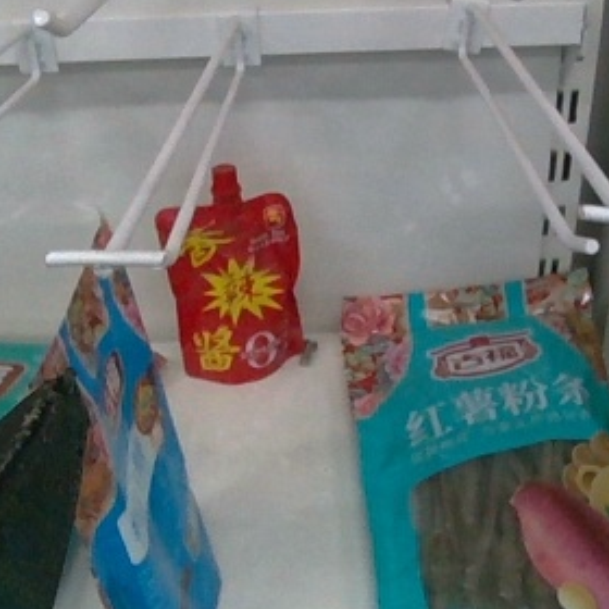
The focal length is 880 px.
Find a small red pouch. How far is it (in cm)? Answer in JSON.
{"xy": [233, 277], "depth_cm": 63.4}
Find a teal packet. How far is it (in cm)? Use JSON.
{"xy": [547, 586], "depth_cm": 45.9}
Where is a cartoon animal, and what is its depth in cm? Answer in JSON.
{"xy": [605, 477], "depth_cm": 52.2}
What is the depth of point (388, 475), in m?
0.561
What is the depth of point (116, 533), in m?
0.388
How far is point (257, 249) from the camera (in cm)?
62.9
